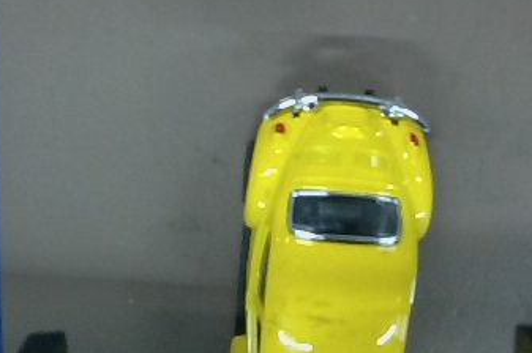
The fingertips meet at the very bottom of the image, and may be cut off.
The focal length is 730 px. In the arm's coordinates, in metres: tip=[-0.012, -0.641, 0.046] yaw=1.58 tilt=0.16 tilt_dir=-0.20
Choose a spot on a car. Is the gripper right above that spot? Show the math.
Car: pixel (340, 170)
Where the gripper would land: (285, 328)
Gap right in the picture ≈ 0.013 m
Gap up in the picture ≈ 0.033 m
Picture right, in the arm's axes = (cos(yaw), sin(yaw)) = (cos(1.58), sin(1.58)) = (-0.009, 1.000)
Picture up, in the arm's axes = (-sin(yaw), cos(yaw)) = (-1.000, -0.009)
Move = gap right × picture right + gap up × picture up = 0.013 × (-0.009, 1.000) + 0.033 × (-1.000, -0.009) = (-0.033, 0.013) m
New position = tip + move = (-0.012, -0.641) + (-0.033, 0.013) = (-0.045, -0.628) m
Distance to move = √((-0.033)² + 0.013²) = 0.035 m
Lined up (within 0.02 m)? 0.035 ≥ 0.02, so no
